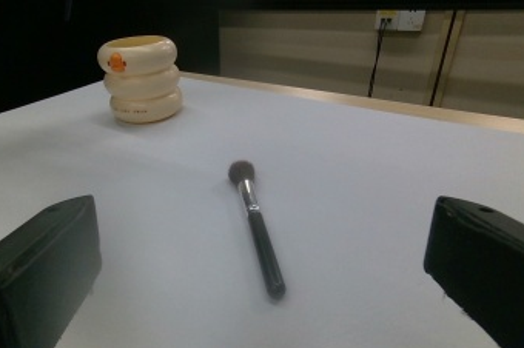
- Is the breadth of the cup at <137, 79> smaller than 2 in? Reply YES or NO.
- NO.
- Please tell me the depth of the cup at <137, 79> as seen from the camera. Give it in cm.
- 42.1 cm.
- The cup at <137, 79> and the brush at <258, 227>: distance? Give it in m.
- 0.276 m.
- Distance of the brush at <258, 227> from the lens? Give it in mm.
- 245 mm.
